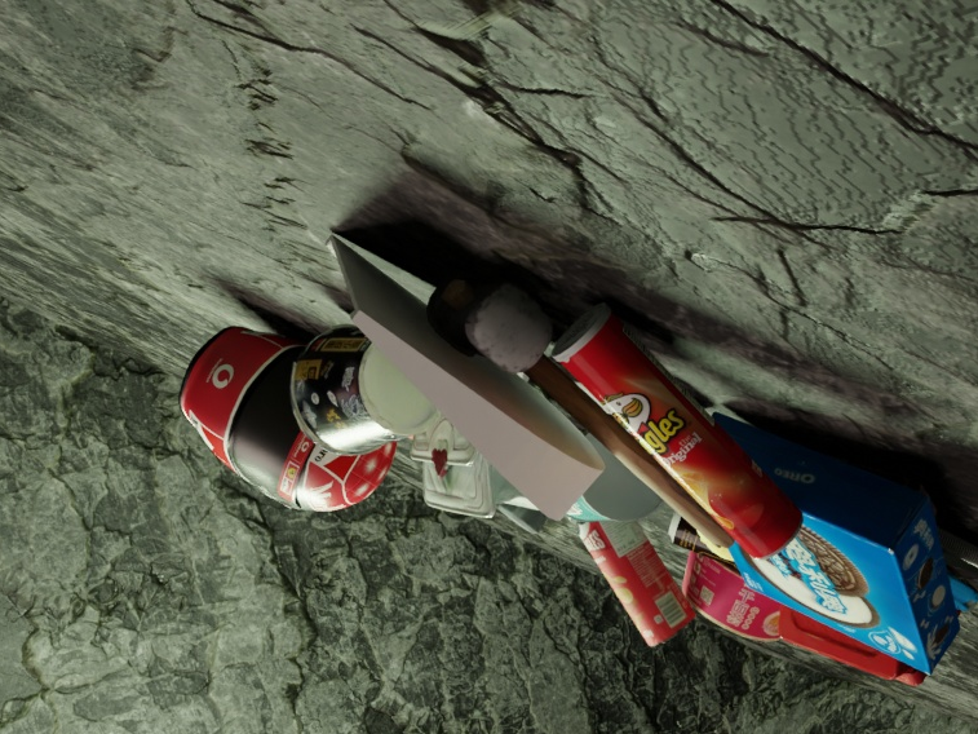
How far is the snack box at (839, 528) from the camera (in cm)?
98.8
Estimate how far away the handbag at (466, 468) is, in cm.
123.1
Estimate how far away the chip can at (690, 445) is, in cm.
83.8
